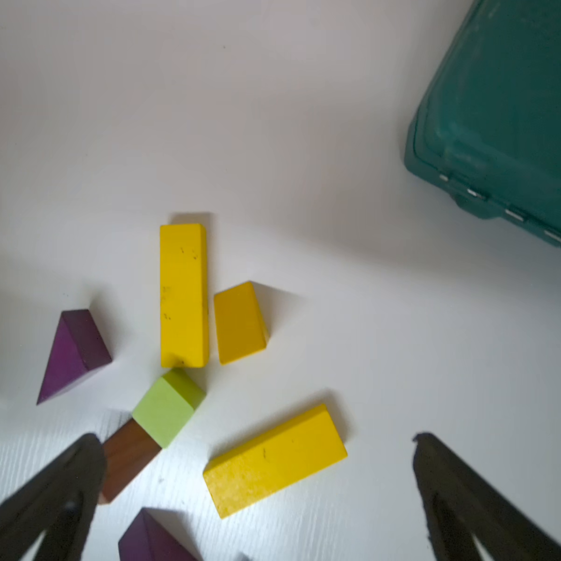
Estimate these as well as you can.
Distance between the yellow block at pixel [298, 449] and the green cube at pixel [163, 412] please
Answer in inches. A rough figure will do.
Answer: ~3 in
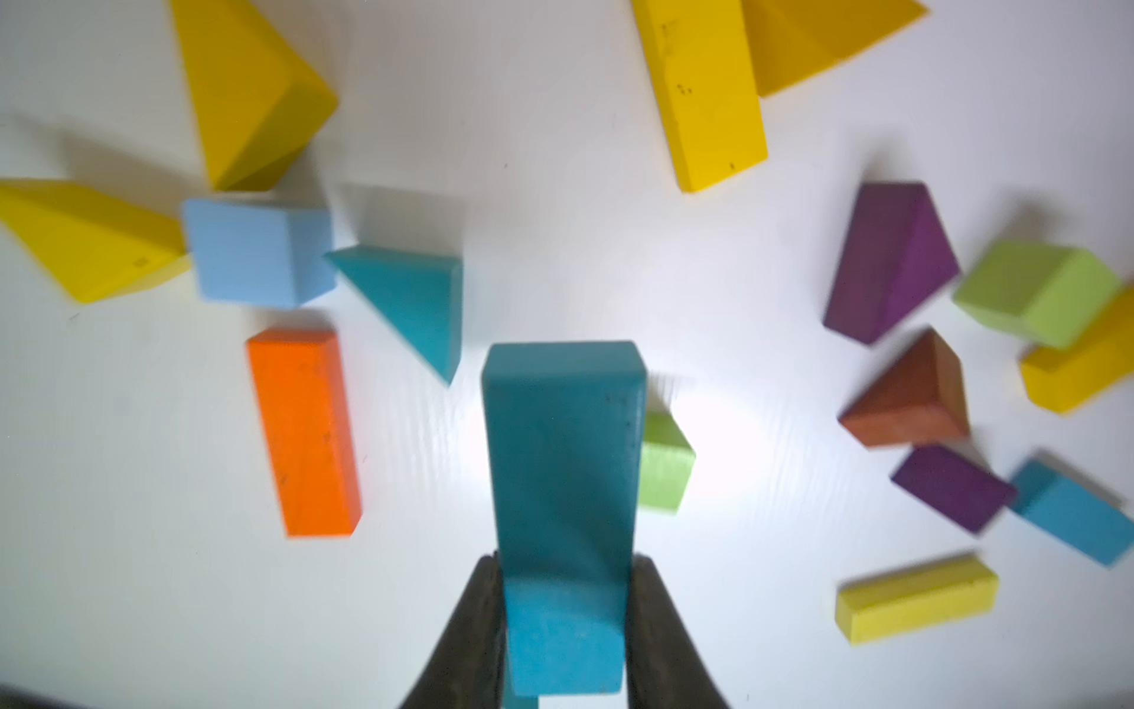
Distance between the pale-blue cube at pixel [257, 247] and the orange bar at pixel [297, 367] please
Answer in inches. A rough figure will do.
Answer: ~2 in
